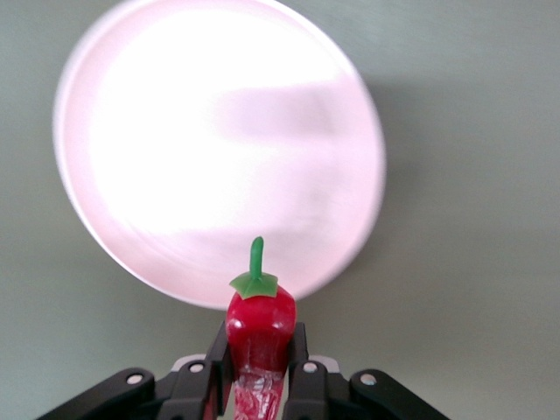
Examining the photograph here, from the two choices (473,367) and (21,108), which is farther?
(473,367)

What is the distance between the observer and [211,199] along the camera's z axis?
23.0 centimetres

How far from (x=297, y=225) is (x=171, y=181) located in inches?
3.53

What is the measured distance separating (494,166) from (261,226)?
0.155m

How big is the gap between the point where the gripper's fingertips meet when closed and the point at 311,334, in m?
0.123

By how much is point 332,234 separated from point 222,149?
0.295ft

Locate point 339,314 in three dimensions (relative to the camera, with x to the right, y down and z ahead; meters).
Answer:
(0.045, 0.079, 0.266)

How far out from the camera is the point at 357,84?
0.591 ft

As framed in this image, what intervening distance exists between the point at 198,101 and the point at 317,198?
0.309 feet

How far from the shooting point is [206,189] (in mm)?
227

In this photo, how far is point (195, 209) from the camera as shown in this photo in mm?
233

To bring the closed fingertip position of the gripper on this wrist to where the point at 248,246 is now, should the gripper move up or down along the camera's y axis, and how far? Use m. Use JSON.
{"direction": "up", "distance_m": 0.039}

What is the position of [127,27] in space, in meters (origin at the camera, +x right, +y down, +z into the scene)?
(-0.084, -0.100, 0.181)

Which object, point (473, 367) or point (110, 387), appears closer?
point (110, 387)

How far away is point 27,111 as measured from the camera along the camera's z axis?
225mm

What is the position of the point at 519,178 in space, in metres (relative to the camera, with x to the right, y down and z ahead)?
(0.150, -0.023, 0.213)

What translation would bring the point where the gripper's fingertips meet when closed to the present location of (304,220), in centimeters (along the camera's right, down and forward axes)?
(2.5, -5.8, 6.2)

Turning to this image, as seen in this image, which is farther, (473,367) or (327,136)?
(473,367)

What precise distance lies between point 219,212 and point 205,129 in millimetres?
56

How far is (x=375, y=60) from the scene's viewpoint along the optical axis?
19.5 centimetres

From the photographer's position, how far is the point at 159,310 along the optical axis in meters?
0.281

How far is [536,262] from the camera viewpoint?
0.234 metres

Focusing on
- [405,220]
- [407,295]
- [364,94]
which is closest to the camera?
[364,94]

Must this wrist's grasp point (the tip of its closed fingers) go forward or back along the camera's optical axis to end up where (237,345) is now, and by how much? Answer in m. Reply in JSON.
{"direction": "back", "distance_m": 0.031}

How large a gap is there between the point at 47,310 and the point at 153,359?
0.100 m

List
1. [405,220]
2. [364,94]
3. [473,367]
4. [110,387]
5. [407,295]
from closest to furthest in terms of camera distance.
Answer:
[110,387] < [364,94] < [405,220] < [407,295] < [473,367]

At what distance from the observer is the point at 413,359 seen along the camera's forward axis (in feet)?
0.908
